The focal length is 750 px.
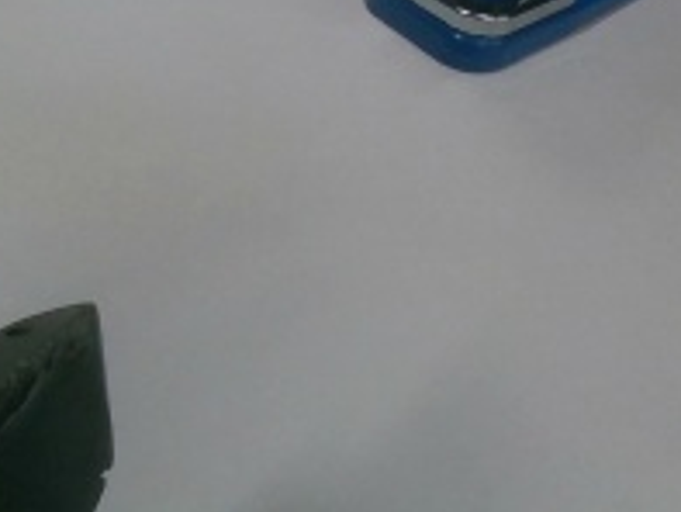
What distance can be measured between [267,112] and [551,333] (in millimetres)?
102

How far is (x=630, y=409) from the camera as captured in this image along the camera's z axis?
16.3 centimetres

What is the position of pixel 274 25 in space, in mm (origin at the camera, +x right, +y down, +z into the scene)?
(-21, -75, 249)

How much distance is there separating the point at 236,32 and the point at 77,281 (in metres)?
0.11

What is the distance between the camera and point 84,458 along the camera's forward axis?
0.09 meters

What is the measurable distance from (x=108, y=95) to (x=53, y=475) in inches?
6.32

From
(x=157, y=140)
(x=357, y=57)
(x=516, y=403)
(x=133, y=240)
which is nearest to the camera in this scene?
(x=516, y=403)

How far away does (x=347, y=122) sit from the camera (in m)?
0.22

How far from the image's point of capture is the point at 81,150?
20.3 centimetres

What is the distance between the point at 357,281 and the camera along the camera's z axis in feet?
0.59

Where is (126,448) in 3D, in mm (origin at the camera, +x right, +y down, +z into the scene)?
(-42, 38, 147)

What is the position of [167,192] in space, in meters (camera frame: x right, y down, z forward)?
(-0.045, -0.016, 0.195)

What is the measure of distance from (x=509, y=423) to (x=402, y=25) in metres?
0.14

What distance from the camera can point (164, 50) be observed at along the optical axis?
235 millimetres

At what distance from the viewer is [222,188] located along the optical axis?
198 millimetres

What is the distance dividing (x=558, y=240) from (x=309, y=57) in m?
0.10

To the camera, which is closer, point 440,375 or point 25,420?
point 25,420

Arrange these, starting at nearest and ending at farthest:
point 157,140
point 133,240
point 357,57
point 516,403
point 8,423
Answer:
point 8,423 < point 516,403 < point 133,240 < point 157,140 < point 357,57

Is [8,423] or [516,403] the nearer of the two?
[8,423]

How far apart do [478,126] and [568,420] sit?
0.10 m

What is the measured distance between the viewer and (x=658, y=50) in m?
0.26

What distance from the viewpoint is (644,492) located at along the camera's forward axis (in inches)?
5.92

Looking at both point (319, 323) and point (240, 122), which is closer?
point (319, 323)
